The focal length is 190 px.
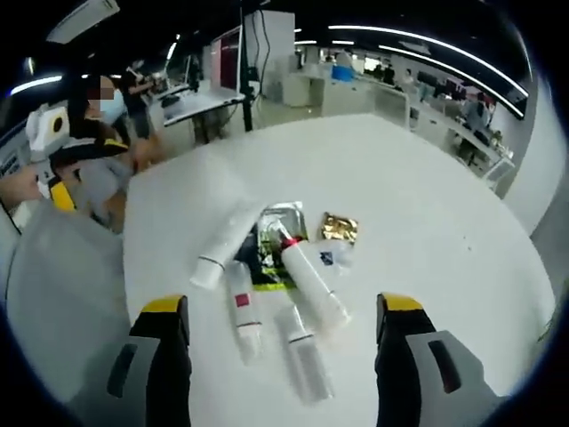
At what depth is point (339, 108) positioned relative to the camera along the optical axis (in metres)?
2.338

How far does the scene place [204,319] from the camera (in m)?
0.202

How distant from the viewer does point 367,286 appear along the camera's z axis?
0.234m

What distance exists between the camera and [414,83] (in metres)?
2.802

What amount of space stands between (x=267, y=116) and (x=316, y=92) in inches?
41.36

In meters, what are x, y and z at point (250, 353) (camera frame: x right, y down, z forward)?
(-0.037, 0.164, 0.175)

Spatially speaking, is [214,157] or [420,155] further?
[420,155]

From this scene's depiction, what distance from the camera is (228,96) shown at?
495 mm

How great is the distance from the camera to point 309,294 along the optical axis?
0.660 ft

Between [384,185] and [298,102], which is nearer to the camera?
[384,185]

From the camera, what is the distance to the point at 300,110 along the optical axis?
3.132 m

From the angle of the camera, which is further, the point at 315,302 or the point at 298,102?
the point at 298,102

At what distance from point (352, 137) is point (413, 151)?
0.851ft

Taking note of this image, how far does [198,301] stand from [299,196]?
0.258 meters

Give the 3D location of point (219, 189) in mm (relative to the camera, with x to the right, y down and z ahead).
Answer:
(-132, -52, 383)

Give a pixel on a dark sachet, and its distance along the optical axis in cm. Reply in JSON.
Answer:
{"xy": [271, 240], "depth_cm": 28.7}

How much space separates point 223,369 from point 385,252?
0.290 meters

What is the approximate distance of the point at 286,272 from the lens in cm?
25.2

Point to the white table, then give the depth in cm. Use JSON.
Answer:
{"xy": [427, 196], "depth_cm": 37.6}
